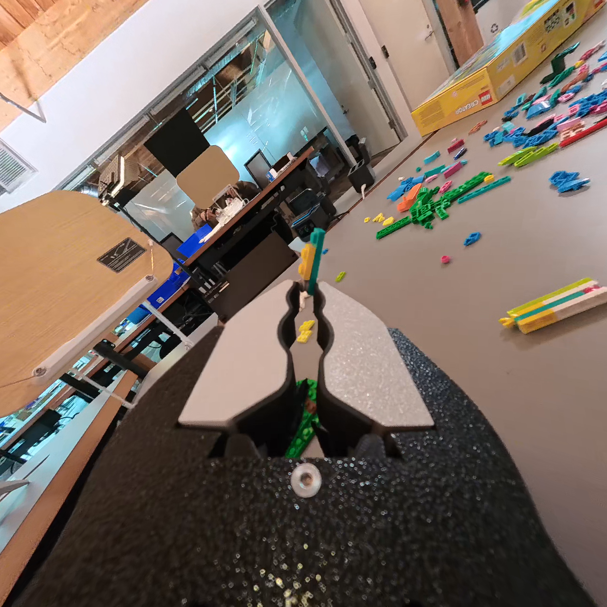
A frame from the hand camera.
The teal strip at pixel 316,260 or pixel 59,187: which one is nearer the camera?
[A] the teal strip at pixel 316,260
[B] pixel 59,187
A
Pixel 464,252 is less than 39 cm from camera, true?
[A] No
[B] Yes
B
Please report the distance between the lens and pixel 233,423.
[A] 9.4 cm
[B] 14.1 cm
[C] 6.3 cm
C
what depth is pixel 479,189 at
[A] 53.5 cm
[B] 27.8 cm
B
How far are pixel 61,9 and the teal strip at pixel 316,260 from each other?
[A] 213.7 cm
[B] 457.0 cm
B
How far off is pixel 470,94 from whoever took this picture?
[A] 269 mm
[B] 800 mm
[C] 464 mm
C
